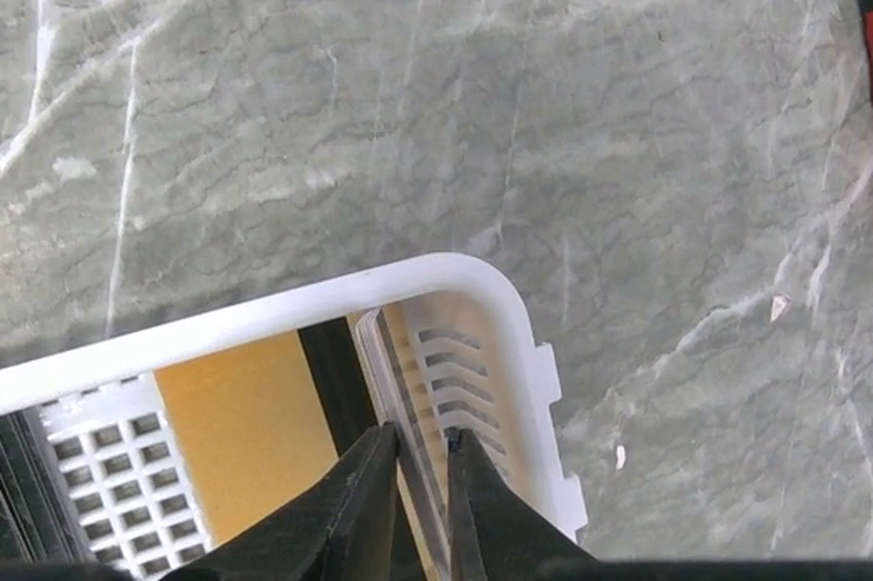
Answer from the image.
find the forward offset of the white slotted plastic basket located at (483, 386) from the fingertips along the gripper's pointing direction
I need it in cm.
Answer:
3.6
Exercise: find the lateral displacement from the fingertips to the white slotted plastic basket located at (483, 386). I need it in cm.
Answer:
1.6 to the right
